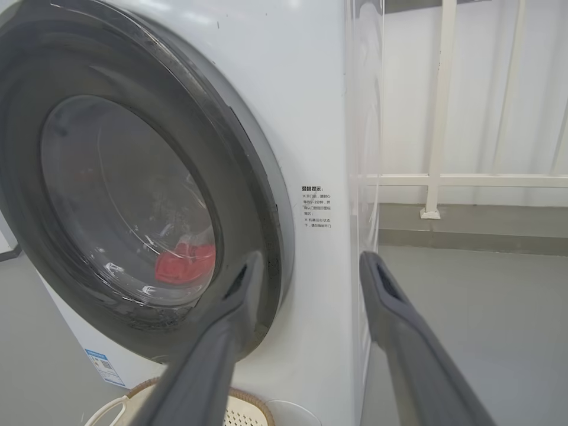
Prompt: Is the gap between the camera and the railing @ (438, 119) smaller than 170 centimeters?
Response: yep

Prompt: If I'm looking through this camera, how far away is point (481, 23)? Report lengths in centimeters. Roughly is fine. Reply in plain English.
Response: It's 79 centimeters away.

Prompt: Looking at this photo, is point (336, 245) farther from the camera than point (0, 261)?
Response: nope

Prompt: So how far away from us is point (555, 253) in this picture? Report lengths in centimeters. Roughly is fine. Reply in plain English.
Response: Close to 82 centimeters.

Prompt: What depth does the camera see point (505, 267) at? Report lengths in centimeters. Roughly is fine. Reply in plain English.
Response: It's roughly 81 centimeters from the lens.

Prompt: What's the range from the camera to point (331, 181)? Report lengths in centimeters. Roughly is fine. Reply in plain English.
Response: I'd say 27 centimeters.

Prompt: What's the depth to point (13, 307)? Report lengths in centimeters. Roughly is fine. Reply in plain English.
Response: Approximately 102 centimeters.

